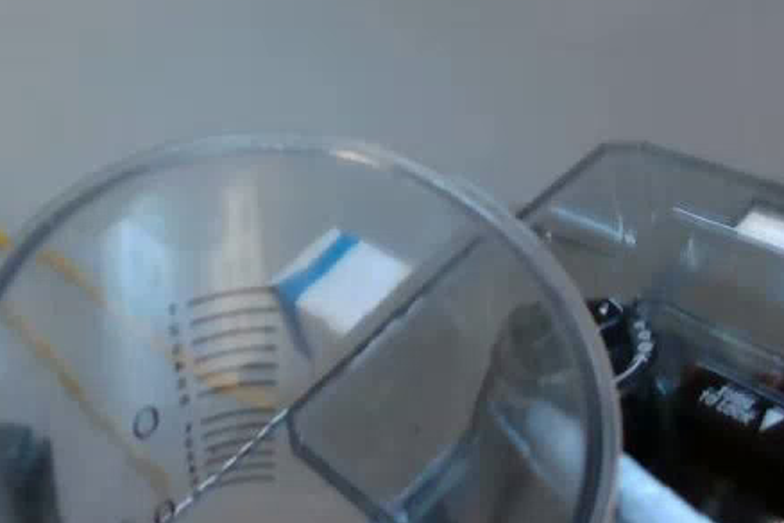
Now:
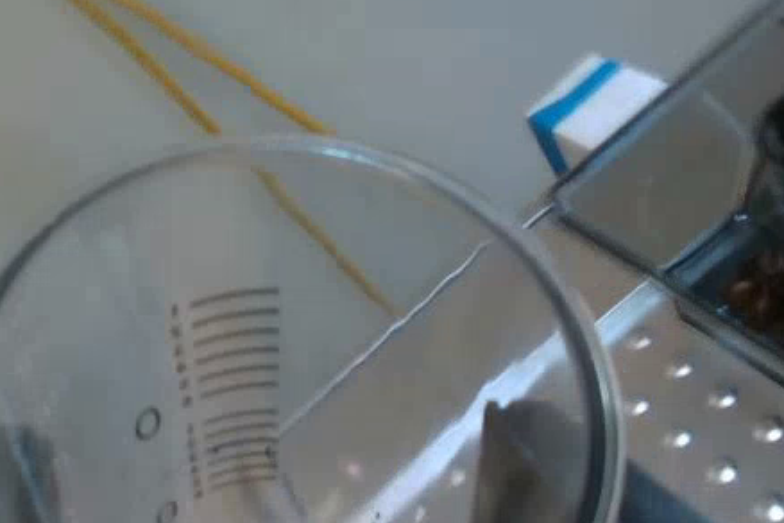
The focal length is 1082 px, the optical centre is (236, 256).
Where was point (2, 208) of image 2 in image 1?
out of view
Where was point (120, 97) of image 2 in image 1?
out of view
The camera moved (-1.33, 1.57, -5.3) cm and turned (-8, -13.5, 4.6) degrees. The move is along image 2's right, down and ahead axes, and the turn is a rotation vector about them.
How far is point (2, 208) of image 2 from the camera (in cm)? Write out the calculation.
Match in image 1: out of view, so can't triangulate
Depth ≈ 103.9 cm
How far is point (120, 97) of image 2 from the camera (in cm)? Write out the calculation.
Match in image 1: out of view, so can't triangulate
Depth ≈ 103.7 cm
